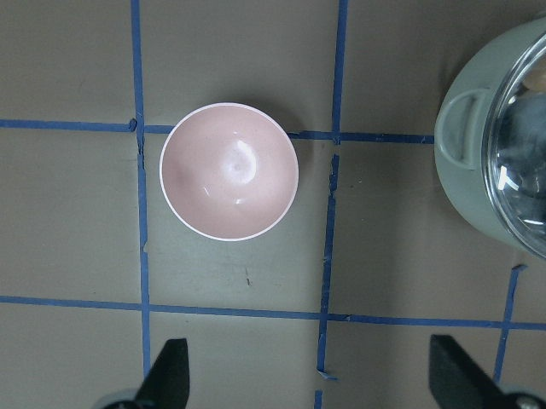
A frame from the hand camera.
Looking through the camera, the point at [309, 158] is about 484mm away.
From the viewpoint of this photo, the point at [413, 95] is 464mm away.
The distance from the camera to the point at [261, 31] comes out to 456mm.
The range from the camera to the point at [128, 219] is 508mm.
